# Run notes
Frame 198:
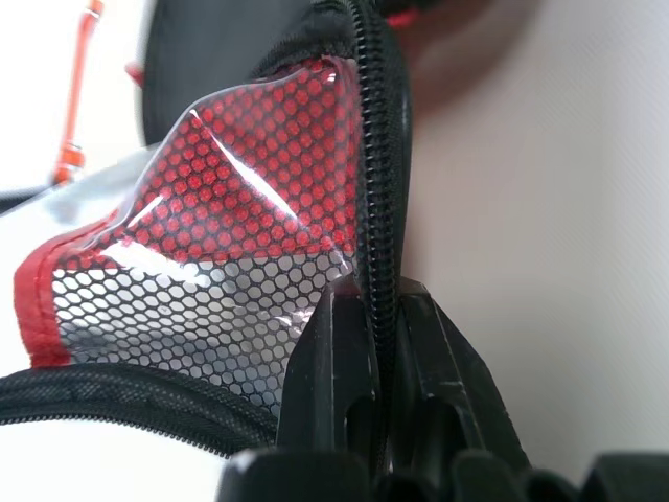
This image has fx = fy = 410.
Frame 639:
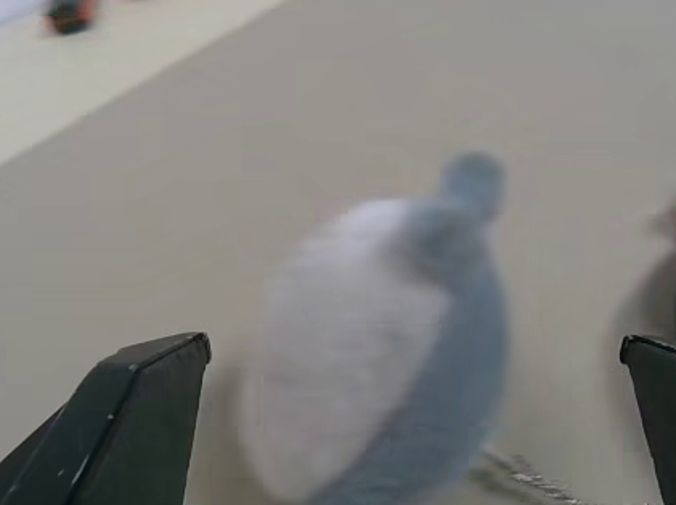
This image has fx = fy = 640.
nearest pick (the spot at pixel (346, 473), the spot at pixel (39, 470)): the spot at pixel (39, 470)
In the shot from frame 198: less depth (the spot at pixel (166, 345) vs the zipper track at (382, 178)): the zipper track at (382, 178)
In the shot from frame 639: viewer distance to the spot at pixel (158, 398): 3.1 inches
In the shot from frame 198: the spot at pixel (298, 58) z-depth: 5.1 inches
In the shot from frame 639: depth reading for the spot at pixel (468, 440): 6.7 inches
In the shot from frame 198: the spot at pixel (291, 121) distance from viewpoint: 4.6 inches
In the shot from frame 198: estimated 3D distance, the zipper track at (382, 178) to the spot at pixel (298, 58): 3.2 inches
